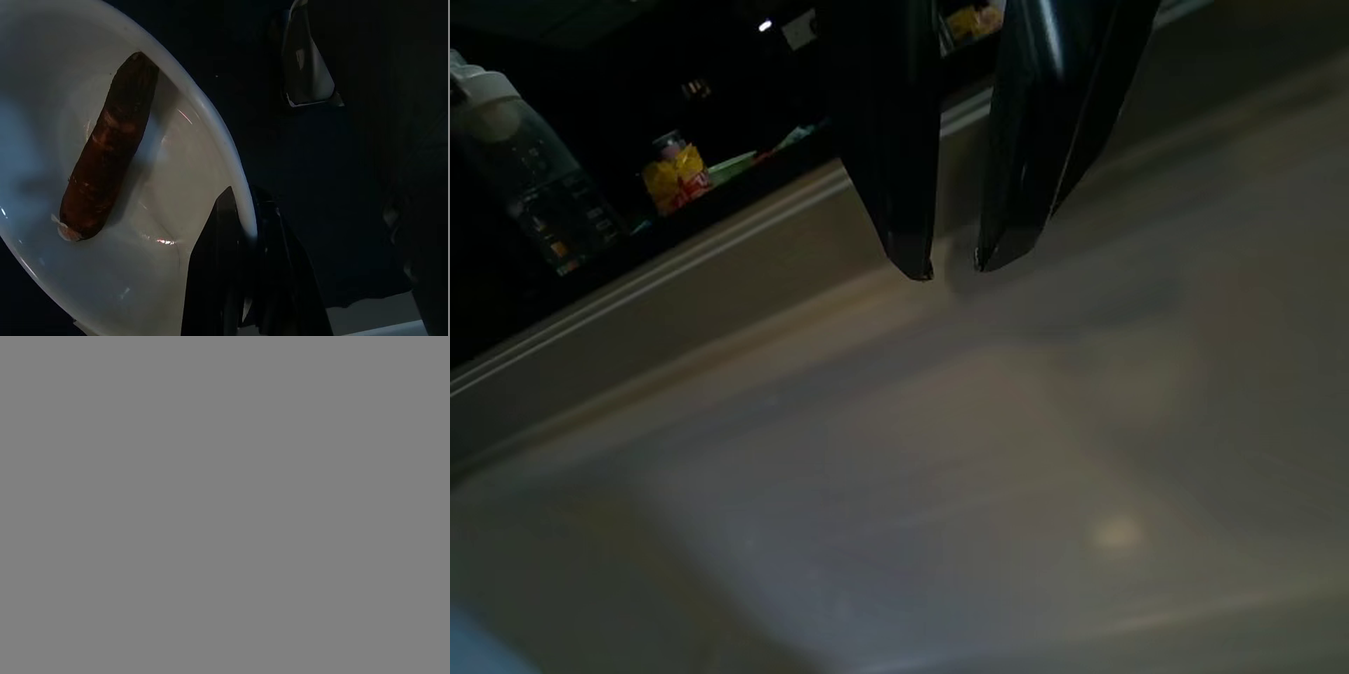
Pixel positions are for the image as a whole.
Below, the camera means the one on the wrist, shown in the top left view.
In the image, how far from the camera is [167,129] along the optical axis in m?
0.121

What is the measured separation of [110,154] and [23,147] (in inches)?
2.53

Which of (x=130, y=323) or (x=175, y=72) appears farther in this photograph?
(x=130, y=323)

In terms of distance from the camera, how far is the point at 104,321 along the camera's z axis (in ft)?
0.462

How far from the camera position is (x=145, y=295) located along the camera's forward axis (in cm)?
14.4

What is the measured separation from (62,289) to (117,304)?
31mm

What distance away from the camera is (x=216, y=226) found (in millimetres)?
72

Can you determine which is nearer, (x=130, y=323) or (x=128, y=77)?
(x=128, y=77)

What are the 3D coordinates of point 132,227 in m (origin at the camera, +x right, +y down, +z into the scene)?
(-0.050, 0.032, 0.153)

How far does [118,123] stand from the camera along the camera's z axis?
4.33 inches

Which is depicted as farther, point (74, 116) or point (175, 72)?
point (74, 116)

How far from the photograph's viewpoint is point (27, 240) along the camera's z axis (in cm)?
15.1

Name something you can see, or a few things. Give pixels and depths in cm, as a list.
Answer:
- white bowl (49, 273): 14.9 cm

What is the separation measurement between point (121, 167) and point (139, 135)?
1.9 centimetres

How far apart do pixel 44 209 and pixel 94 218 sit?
3.9 centimetres

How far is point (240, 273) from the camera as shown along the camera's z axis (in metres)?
0.067

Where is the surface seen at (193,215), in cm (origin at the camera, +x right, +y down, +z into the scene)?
(-1.5, 2.2, 13.1)

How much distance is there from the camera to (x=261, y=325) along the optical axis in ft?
0.220
